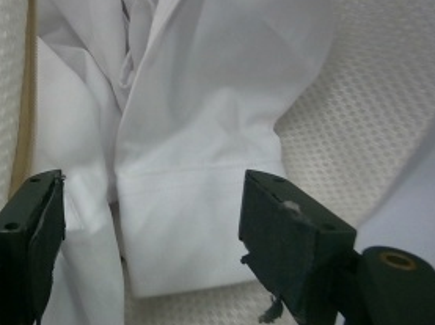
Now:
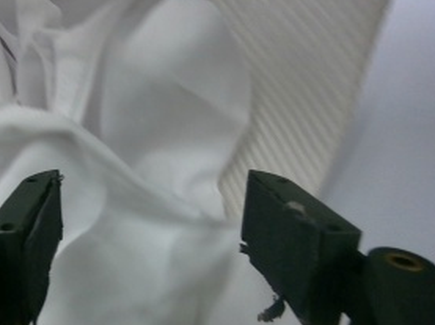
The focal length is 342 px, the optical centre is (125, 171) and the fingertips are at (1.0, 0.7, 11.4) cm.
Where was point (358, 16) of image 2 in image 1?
out of view
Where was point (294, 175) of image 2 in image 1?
[376, 142]
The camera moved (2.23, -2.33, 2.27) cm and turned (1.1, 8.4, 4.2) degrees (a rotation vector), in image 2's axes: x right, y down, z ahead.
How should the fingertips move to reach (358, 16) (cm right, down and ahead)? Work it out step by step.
Same point in image 1: out of view, so can't triangulate
Depth ≈ 12.5 cm
Right of the camera = (x − centre x) × depth ÷ focal length = (358 − 125) × 12.5 ÷ 342 = 8.5 cm
Down from the camera = (y − centre y) × depth ÷ focal length = (16 − 171) × 12.5 ÷ 342 = -5.7 cm
Offset = (right, down, depth) − fingertips = (8.5, -5.7, 12.5) − (1.0, 0.7, 11.4) = (7.5, -6.4, 1.1) cm
Would the fingertips close on that exact spot? no
